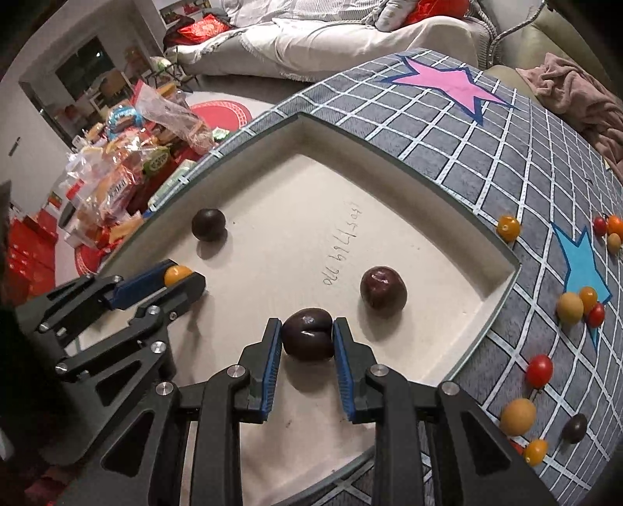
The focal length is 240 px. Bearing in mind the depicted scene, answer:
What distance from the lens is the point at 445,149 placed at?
18.0cm

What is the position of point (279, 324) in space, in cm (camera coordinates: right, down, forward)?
(-1.3, 2.9, 11.5)

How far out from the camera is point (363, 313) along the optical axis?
0.443 ft

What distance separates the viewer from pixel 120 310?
0.168m

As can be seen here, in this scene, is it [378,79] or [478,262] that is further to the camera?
[378,79]

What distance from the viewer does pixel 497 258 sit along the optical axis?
10.9 cm

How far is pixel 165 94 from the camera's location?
0.470 metres

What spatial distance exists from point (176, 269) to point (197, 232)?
0.108 ft

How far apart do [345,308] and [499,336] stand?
4.24 inches

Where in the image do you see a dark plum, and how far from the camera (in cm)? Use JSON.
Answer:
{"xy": [308, 337], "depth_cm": 10.8}

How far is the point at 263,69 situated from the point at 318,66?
492 mm

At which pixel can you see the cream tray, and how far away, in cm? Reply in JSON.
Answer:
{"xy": [389, 171], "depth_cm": 15.0}

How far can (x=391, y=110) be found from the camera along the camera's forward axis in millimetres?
214

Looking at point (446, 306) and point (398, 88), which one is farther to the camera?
point (398, 88)

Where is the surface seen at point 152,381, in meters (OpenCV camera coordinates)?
(-0.062, 0.047, 0.074)

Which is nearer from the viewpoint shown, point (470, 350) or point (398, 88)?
point (470, 350)

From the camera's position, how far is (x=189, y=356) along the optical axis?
141mm

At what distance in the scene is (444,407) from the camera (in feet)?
0.178

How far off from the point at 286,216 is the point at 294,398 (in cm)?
12.2
